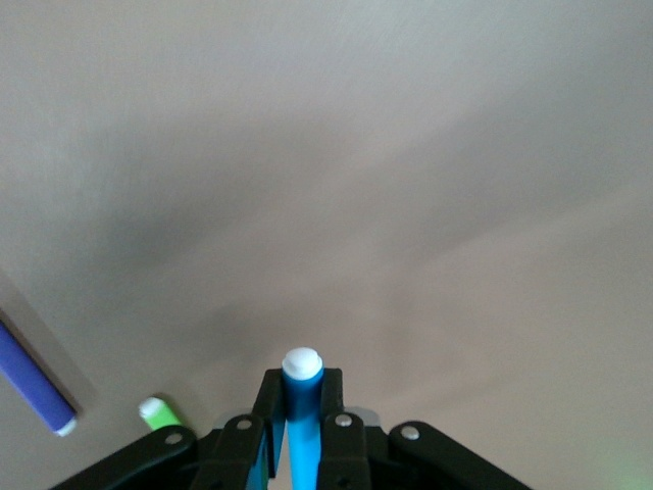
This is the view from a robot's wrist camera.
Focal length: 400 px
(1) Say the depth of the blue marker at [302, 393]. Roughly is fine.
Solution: Approximately 15 cm.
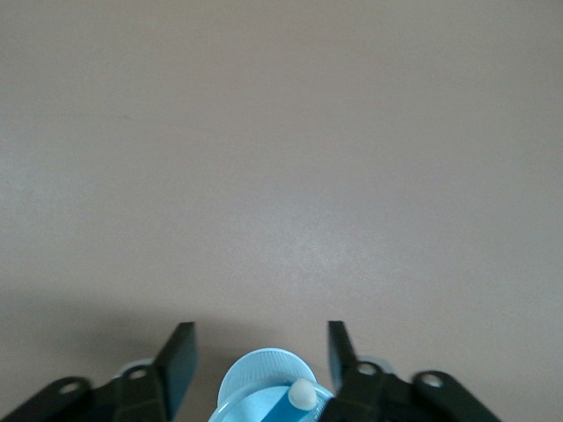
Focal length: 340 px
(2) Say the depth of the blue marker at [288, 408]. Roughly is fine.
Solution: Approximately 16 cm.
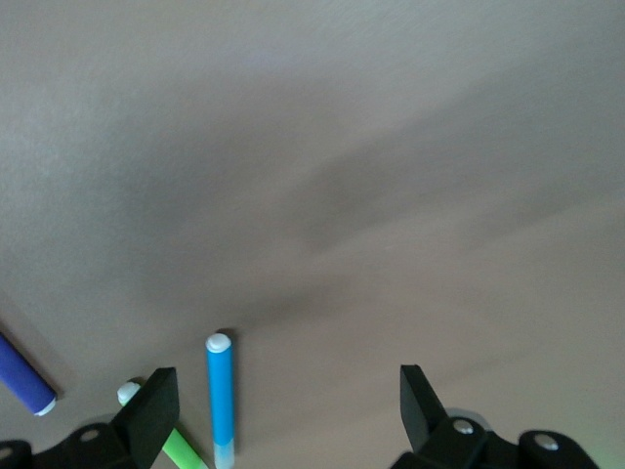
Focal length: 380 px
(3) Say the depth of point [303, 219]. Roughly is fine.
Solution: Approximately 22 cm.
